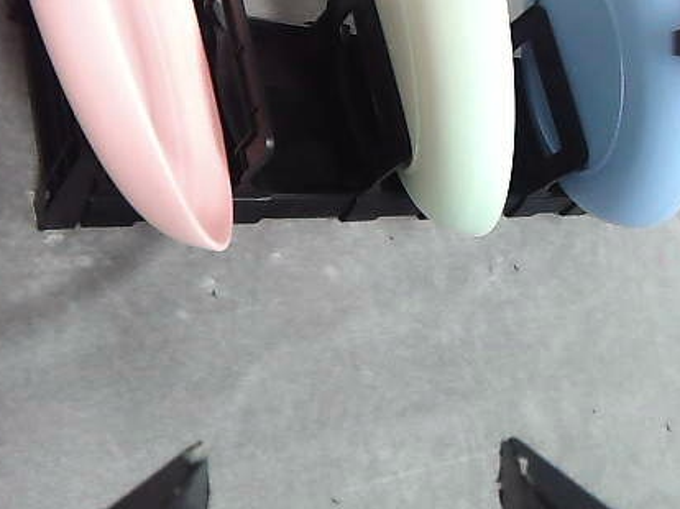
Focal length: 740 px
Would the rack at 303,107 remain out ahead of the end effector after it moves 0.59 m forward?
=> nope
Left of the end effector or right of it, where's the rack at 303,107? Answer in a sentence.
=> Relative to my fingers, the rack at 303,107 is on my left.
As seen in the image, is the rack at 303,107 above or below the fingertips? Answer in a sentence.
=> The rack at 303,107 appears above the fingertips in the image.
